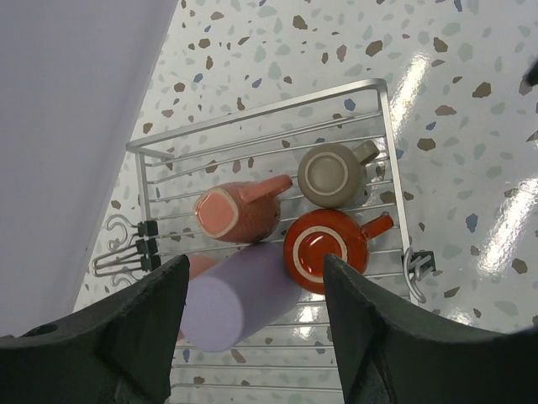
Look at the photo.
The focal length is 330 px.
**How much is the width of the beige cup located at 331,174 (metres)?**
0.063

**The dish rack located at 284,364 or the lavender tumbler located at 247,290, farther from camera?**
dish rack

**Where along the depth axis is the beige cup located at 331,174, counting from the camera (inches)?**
11.7

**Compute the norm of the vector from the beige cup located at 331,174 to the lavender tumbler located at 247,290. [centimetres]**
12.6

